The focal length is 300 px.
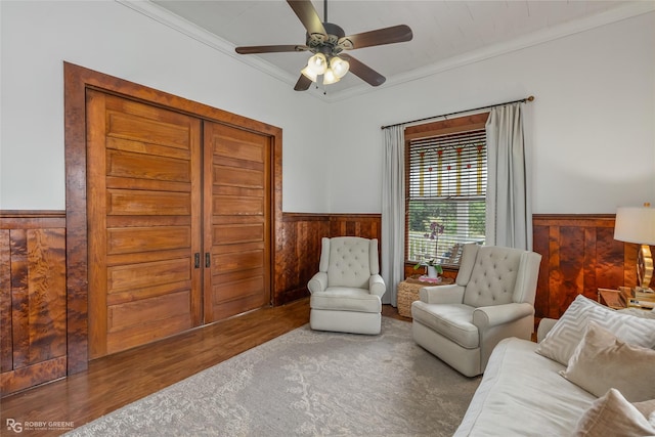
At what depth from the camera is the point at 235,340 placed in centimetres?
309

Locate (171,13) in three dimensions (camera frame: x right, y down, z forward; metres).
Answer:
(-1.50, -1.96, 2.92)

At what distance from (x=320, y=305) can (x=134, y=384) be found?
1704 millimetres

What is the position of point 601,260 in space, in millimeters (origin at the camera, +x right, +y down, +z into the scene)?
(2715, 416, 3021)

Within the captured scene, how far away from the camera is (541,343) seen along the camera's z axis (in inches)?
73.1

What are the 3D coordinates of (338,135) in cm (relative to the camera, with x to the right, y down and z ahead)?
(18, -135, 497)

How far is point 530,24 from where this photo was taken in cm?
312

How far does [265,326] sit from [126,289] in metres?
1.44

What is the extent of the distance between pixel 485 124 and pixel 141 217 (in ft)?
12.7

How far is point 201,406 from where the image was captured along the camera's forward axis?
2008mm

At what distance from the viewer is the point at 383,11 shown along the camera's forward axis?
2908 millimetres

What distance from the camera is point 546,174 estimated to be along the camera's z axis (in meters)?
3.28

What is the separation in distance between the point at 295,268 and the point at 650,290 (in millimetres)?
3671

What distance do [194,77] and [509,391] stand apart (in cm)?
368

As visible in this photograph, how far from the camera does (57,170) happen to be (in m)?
2.36

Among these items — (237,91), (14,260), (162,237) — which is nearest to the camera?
(14,260)

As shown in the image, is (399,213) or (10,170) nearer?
(10,170)

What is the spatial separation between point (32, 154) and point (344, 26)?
293 cm

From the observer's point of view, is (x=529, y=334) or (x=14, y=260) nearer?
(x=14, y=260)

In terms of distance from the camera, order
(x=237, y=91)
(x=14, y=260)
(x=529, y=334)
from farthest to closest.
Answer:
(x=237, y=91) > (x=529, y=334) > (x=14, y=260)

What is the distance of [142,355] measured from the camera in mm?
2730

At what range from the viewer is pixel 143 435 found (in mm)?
1744

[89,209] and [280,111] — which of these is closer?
[89,209]
